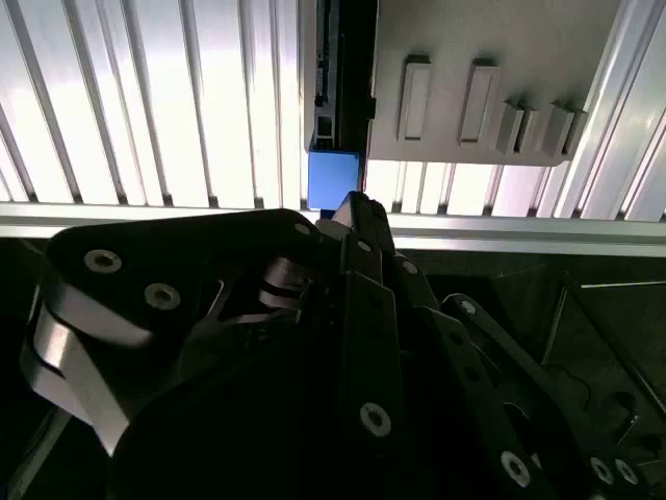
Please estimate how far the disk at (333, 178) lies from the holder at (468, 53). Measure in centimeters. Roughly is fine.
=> I get 17 centimeters.
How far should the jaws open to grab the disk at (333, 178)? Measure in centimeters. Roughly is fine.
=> My estimate is 2 centimeters.
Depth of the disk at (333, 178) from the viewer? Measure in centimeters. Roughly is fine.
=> Estimated at 18 centimeters.
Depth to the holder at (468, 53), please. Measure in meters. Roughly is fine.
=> Looks like 0.28 meters.
